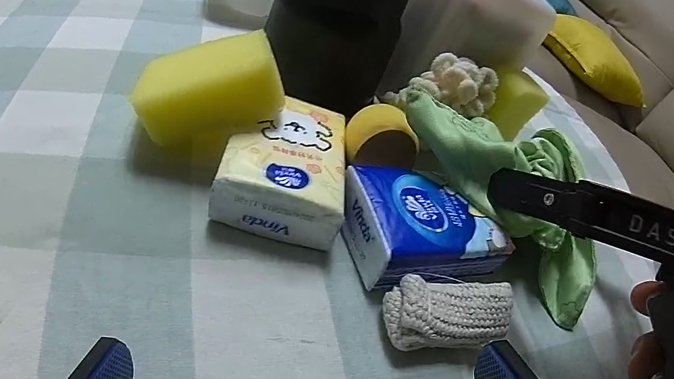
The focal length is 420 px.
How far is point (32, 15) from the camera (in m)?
0.238
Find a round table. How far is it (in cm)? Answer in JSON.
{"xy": [34, 171], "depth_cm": 15.6}
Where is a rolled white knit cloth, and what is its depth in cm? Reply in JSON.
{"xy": [447, 310], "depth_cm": 15.0}
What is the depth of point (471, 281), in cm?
19.0
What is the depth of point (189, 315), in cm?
13.9
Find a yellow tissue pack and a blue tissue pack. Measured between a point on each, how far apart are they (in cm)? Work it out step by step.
Yellow tissue pack: pixel (284, 174), depth ≈ 16.0 cm
Blue tissue pack: pixel (423, 222), depth ≈ 16.7 cm
Offset in the image plane ≈ 5.9 cm
Depth offset = 16.7 - 16.0 = 0.7 cm
Straight-line distance = √(offset in the image plane² + depth offset²) = √(5.9² + 0.7²) = 5.9 cm
